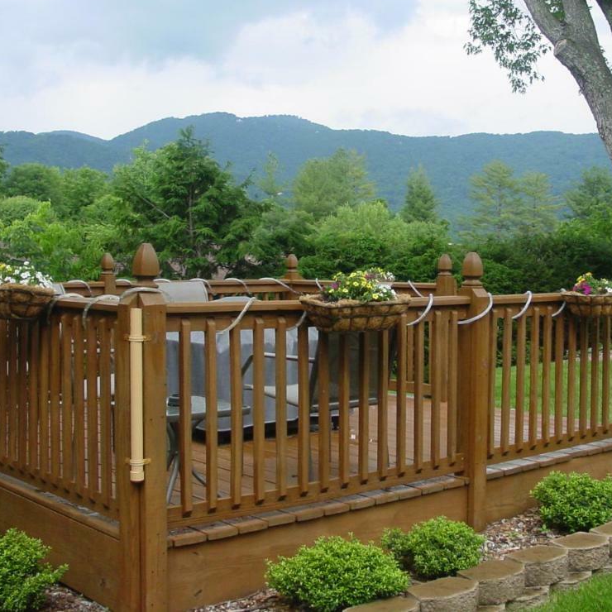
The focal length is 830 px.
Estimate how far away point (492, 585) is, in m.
3.502
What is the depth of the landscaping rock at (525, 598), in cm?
361.1
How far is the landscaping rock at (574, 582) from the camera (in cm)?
382.2
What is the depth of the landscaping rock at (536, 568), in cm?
370.3
